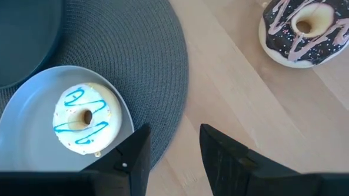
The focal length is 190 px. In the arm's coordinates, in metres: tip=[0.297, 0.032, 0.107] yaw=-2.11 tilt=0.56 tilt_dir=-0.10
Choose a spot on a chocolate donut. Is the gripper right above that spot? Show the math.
Chocolate donut: pixel (302, 26)
Going straight down, the gripper lands at: (196, 133)
Gap right in the picture ≈ 0.116 m
Gap up in the picture ≈ 0.114 m
Picture right, in the arm's axes = (cos(yaw), sin(yaw)) = (cos(-2.11), sin(-2.11)) = (-0.513, -0.858)
Picture up, in the arm's axes = (-sin(yaw), cos(yaw)) = (0.858, -0.513)
Move = gap right × picture right + gap up × picture up = 0.116 × (-0.513, -0.858) + 0.114 × (0.858, -0.513) = (0.038, -0.158) m
Goal = tip + move = (0.297, 0.032) + (0.038, -0.158) = (0.335, -0.126) m
Distance to move = √(0.038² + (-0.158)²) = 0.163 m
Lined up (within 0.02 m)? 0.163 ≥ 0.02, so no
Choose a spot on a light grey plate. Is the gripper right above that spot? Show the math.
Light grey plate: pixel (19, 132)
Going straight down, the gripper lands at: (196, 133)
Gap right in the picture ≈ -0.246 m
Gap up in the picture ≈ -0.002 m
Picture right, in the arm's axes = (cos(yaw), sin(yaw)) = (cos(-2.11), sin(-2.11)) = (-0.513, -0.858)
Picture up, in the arm's axes = (-sin(yaw), cos(yaw)) = (0.858, -0.513)
Move = gap right × picture right + gap up × picture up = -0.246 × (-0.513, -0.858) + (-0.002) × (0.858, -0.513) = (0.124, 0.212) m
Goal = tip + move = (0.297, 0.032) + (0.124, 0.212) = (0.421, 0.244) m
Distance to move = √(0.124² + 0.212²) = 0.246 m
Lined up (within 0.02 m)? 0.246 ≥ 0.02, so no
